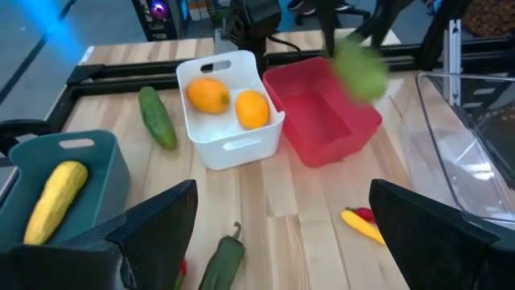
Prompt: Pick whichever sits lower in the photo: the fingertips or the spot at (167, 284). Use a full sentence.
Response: In the photo, the spot at (167, 284) appears lower than the fingertips.

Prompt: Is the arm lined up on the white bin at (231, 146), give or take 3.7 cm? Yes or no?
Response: no

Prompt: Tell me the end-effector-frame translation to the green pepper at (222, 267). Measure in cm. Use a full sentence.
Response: Move the gripper 5.4 cm to the left, 17.3 cm down and 13.5 cm forward.

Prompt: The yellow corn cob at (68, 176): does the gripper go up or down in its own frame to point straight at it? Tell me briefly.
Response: Move the gripper down.

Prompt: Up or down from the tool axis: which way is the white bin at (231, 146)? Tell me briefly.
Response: You'd move down.

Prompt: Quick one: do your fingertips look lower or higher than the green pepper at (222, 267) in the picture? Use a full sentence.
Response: The fingertips are higher in the picture.

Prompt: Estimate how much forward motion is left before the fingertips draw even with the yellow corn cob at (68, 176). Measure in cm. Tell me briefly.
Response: Something like 23.4 cm.

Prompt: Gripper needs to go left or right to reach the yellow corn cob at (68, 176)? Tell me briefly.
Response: Left, that's it.

